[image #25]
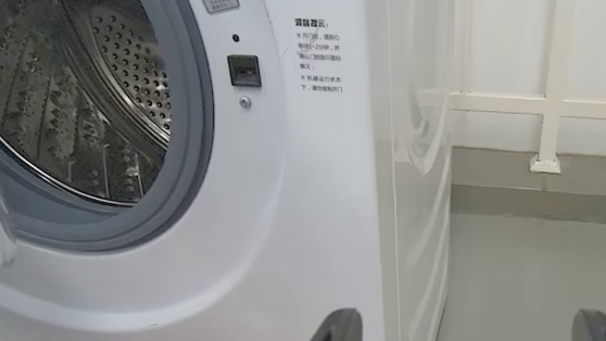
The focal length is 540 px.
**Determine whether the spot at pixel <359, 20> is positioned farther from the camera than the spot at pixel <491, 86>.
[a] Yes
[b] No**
b

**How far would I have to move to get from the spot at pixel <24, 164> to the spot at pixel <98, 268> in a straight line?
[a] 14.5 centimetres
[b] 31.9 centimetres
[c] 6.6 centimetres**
a

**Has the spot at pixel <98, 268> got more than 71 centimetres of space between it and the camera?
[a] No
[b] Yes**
a

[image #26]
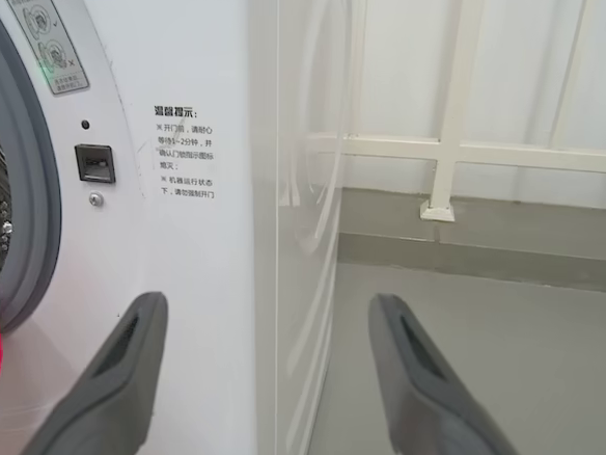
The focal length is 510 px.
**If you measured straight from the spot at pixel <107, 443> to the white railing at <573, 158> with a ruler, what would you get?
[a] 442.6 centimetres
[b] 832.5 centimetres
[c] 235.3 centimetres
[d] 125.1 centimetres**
d

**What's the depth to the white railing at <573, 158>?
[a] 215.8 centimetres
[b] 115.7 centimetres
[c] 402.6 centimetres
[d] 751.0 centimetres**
b

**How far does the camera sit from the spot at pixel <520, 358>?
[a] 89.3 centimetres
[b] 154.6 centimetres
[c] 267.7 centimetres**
a

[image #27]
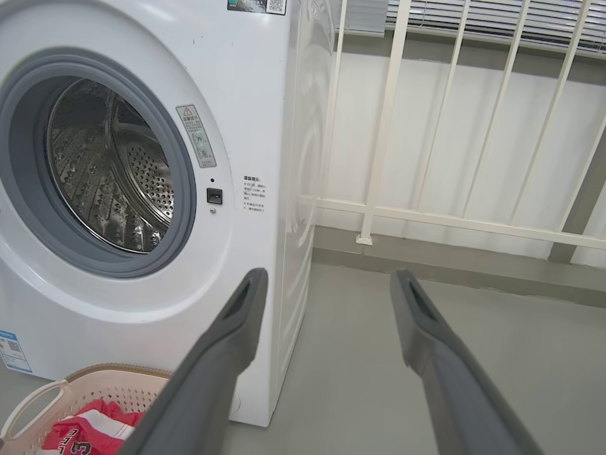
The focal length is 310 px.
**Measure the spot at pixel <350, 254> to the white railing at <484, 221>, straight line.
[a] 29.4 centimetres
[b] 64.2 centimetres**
b

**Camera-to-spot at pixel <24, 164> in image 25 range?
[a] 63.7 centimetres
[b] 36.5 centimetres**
a

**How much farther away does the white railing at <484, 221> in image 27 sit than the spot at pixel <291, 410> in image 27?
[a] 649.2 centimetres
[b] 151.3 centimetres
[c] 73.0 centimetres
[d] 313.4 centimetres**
c

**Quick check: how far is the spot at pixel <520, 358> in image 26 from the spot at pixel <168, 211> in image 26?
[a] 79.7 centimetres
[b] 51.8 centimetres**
a

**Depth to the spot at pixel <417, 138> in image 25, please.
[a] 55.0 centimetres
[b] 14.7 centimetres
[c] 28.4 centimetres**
a

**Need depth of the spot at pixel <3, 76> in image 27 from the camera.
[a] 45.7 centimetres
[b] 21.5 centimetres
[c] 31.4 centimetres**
a

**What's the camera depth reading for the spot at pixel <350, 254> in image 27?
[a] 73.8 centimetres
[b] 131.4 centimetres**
b

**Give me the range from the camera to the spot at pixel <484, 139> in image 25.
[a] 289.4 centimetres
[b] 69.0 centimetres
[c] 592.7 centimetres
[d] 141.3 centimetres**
d

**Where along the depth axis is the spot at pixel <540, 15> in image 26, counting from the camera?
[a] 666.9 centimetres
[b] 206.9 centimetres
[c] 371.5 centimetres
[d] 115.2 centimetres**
d

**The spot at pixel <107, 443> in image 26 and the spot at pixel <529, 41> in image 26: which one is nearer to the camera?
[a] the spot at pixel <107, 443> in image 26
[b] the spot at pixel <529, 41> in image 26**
a

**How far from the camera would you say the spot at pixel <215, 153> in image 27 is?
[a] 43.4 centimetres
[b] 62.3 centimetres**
a

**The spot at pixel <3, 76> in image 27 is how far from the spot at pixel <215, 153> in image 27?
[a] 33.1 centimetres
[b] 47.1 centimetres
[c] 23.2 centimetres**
a

